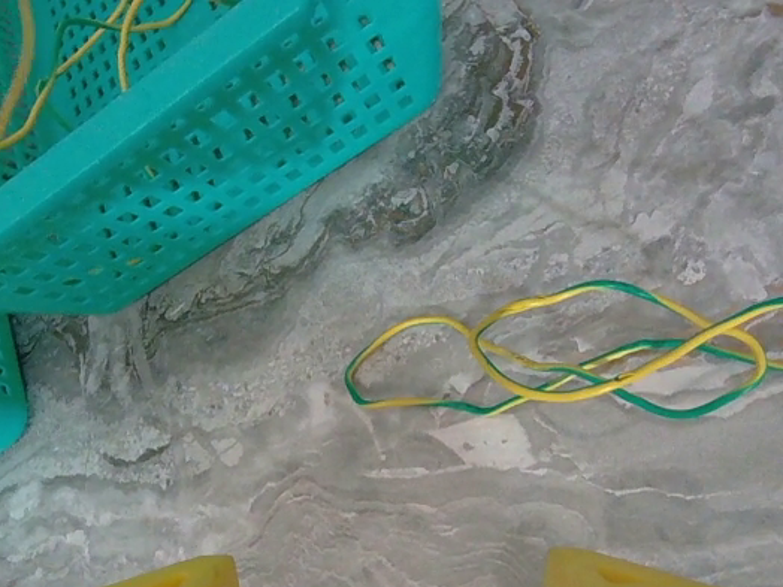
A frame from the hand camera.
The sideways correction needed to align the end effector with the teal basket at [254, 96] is 41mm to the left.
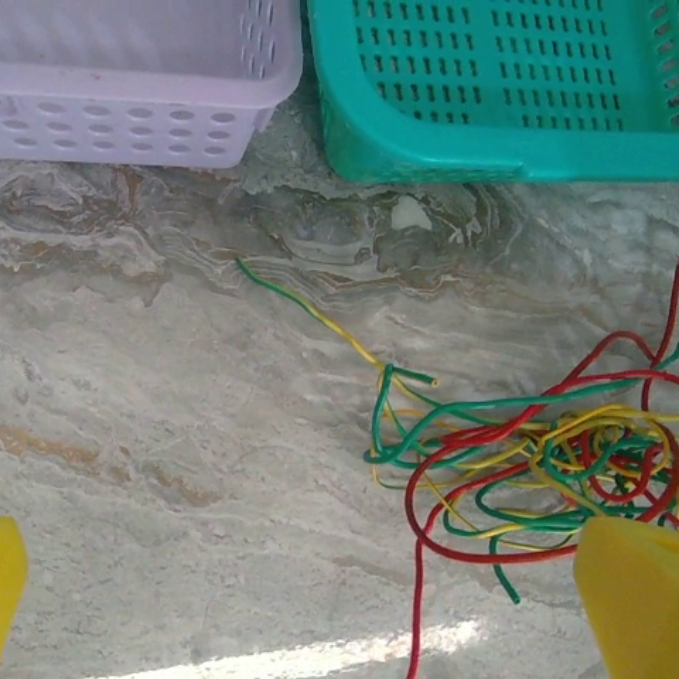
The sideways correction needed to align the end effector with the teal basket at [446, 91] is 77mm to the right.
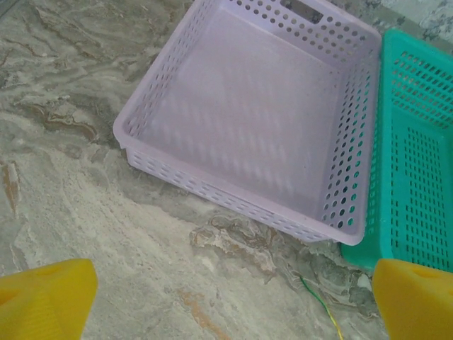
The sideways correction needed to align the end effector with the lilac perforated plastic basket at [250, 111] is 24mm to the right.
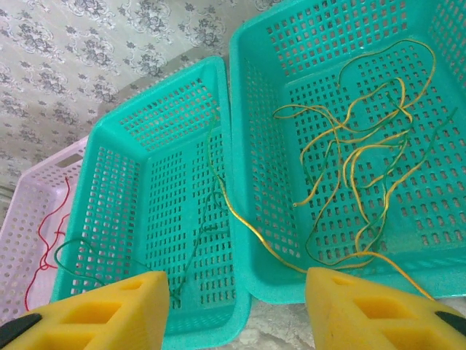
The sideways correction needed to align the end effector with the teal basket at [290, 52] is 80mm to the right.
